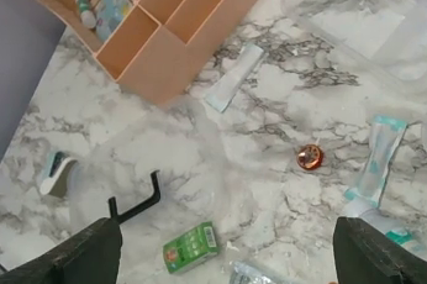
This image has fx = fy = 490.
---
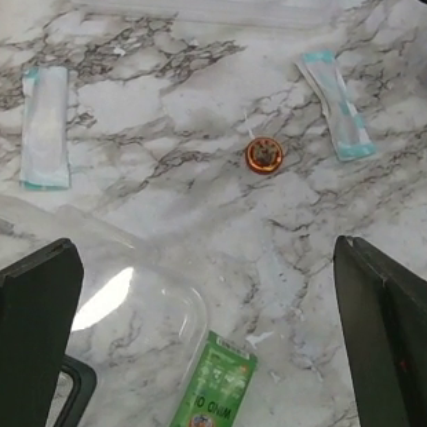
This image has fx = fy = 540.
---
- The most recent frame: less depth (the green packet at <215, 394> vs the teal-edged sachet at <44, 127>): The green packet.
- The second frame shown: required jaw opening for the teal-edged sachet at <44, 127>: 2.9 centimetres.
